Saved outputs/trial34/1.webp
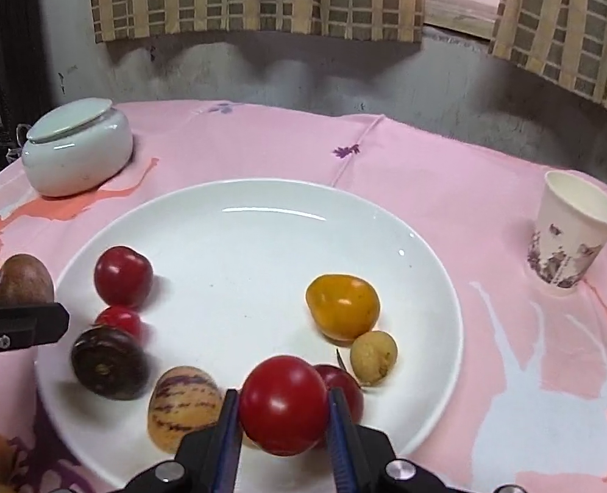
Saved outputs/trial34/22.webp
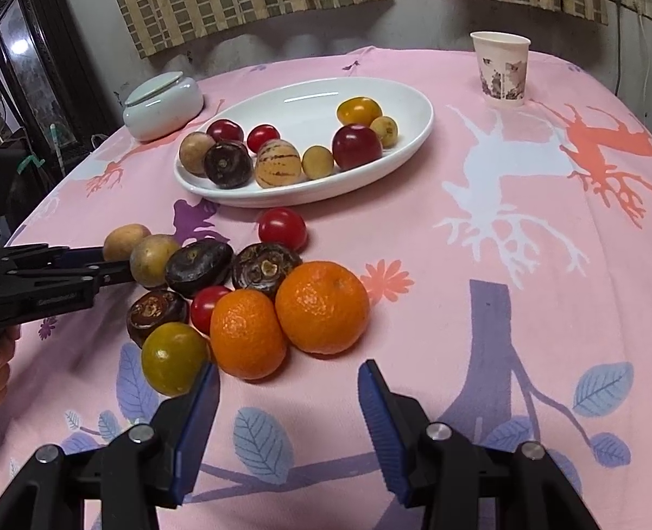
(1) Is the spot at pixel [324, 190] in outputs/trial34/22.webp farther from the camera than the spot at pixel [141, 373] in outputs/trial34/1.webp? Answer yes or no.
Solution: Yes.
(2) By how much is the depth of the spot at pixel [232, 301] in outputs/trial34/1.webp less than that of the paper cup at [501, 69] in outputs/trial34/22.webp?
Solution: 4.6 cm.
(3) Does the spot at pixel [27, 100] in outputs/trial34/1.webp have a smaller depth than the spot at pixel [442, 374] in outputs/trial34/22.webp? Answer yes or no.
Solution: No.
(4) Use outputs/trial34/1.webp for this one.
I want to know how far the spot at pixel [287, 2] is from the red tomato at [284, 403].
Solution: 78.6 cm.
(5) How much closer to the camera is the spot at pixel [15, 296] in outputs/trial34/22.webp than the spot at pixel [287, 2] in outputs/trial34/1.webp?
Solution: 53.7 cm.
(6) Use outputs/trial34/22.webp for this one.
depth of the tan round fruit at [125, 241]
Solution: 23.3 cm.
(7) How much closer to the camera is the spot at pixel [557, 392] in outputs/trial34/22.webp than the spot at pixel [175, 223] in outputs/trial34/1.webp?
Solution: 16.2 cm.
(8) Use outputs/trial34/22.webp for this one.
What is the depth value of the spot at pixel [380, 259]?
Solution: 20.7 cm.
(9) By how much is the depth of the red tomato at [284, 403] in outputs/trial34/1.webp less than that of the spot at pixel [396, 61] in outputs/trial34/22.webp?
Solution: 35.7 cm.
